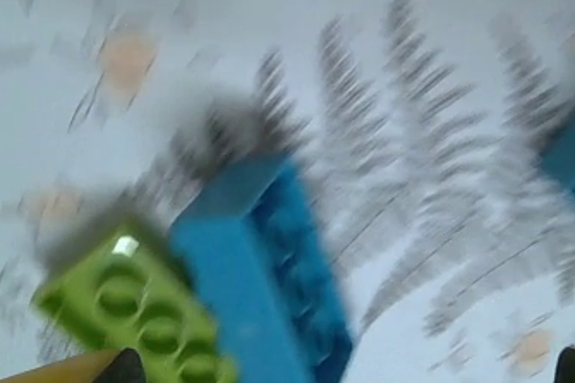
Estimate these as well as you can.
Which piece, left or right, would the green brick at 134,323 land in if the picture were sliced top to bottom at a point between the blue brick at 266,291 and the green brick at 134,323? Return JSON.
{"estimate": "left"}
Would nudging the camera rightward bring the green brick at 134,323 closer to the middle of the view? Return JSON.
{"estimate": "no"}
